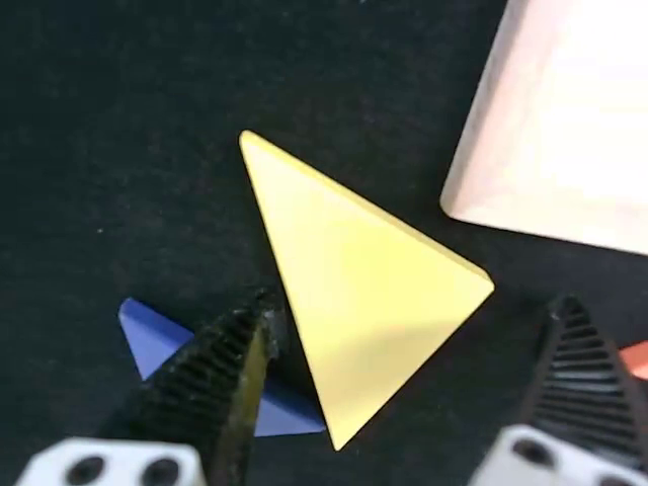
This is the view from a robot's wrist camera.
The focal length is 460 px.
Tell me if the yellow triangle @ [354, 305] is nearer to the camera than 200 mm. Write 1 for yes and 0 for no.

1

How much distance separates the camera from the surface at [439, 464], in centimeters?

That's 15.3 cm.

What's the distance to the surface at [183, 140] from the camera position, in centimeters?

Around 9.8 cm.

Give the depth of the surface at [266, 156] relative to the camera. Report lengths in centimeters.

The surface at [266, 156] sits about 9.5 cm away.

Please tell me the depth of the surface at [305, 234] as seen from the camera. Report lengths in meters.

About 0.104 m from the camera.

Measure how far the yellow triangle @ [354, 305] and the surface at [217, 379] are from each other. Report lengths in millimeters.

Best guess: 37 mm.

